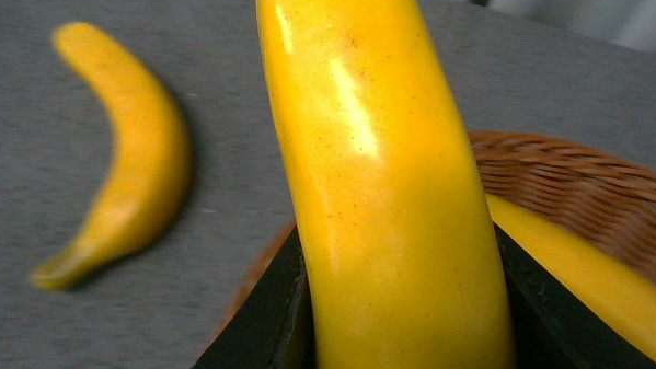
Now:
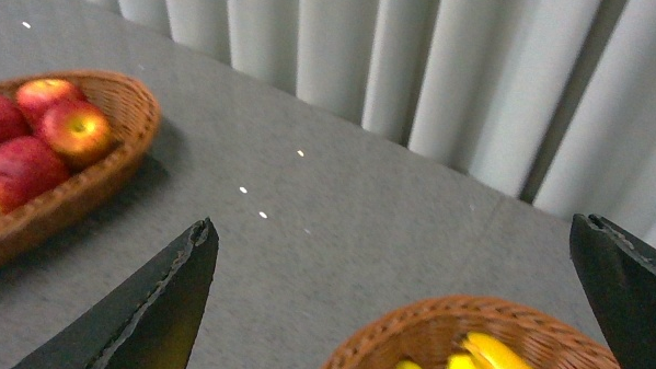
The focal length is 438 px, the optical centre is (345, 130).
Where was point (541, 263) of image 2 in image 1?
[513, 76]
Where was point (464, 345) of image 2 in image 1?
hidden
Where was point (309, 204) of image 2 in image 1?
[192, 59]
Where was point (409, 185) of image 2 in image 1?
hidden
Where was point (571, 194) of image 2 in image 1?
out of view
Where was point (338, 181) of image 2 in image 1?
[230, 21]
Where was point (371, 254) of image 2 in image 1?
hidden
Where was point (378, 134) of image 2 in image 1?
out of view
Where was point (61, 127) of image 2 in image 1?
out of view
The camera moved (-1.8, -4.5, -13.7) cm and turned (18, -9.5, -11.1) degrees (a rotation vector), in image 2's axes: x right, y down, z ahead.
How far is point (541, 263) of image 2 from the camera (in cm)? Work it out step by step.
Match in image 1: (513, 76)
Lens distortion: small
Without the rotation = (513, 76) rotated by (-18, 9.5, 11.1) degrees = (602, 261)
Parallax in x = 602 - 541 = 61 px
Pixels from centre = 602 - 345 = 257 px
Depth = (focal length × move right - pixels from centre × move ahead) / parallax = (438 × (-1.8) - 257 × (-13.7)) / 61 = (-788.4 - (-3520.9)) / 61 = 2732.5 / 61 = 44.8 cm
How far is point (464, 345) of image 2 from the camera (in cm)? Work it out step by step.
Match in image 1: hidden, so can't triangulate
Estimated depth ≈ 32.1 cm
